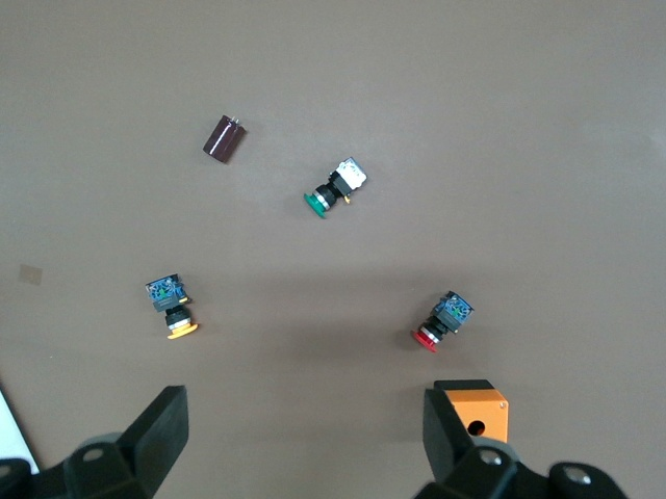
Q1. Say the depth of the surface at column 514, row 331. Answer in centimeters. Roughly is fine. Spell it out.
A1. Fifty-four centimetres

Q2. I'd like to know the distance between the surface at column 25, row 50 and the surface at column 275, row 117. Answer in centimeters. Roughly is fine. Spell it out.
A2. Thirty-two centimetres

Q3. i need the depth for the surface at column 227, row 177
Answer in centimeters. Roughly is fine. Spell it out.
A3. Fifty-two centimetres

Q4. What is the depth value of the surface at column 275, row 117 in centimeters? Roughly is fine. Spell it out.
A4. Fifty-one centimetres

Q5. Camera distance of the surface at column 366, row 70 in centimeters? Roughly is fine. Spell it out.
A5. Fifty-one centimetres

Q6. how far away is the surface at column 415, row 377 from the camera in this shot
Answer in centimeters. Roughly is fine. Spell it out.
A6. Fifty-five centimetres

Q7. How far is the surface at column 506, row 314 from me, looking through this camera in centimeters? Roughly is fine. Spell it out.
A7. Fifty-four centimetres

